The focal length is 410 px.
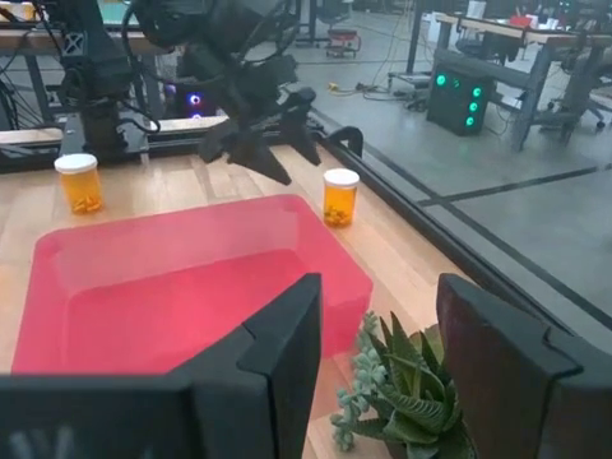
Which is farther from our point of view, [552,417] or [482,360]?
[482,360]

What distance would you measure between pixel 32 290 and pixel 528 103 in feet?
12.677

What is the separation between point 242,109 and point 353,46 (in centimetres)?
522.7

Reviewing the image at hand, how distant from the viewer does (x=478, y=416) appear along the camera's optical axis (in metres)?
0.073

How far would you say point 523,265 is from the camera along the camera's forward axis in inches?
82.36

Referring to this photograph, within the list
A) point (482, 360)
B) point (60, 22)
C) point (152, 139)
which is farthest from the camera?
point (152, 139)

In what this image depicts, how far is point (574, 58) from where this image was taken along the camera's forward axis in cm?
348.6

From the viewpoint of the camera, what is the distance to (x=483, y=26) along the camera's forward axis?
3154 millimetres

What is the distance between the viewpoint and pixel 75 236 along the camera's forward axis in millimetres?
404

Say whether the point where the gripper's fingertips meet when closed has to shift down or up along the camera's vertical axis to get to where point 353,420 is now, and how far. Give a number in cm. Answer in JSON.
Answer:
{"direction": "down", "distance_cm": 11.4}

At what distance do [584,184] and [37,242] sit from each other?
3.547 m

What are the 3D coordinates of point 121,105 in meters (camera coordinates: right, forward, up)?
(-0.294, 0.672, 0.200)

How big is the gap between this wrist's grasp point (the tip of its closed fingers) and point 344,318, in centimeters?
24.6

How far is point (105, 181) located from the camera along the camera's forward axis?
622 mm

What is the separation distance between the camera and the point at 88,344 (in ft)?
1.202

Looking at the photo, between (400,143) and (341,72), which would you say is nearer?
(400,143)

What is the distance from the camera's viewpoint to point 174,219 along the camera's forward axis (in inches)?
17.37

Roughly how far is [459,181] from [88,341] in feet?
9.511

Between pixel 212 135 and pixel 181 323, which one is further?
pixel 212 135

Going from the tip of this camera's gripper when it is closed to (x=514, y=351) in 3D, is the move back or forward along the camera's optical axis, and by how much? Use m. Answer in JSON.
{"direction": "back", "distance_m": 0.049}

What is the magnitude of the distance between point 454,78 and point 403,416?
4.057 m

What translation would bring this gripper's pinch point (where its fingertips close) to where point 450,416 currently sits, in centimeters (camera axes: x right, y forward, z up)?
(6.1, 10.9, -8.5)

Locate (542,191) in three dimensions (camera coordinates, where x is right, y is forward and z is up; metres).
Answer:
(1.733, 2.836, 0.276)

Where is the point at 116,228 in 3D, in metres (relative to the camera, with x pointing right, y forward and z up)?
(-0.189, 0.421, 0.001)

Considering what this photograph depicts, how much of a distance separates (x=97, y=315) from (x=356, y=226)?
0.316 m

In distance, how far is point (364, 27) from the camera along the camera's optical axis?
5.083 m

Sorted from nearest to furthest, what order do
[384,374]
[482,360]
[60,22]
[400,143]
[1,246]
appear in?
1. [482,360]
2. [384,374]
3. [1,246]
4. [60,22]
5. [400,143]
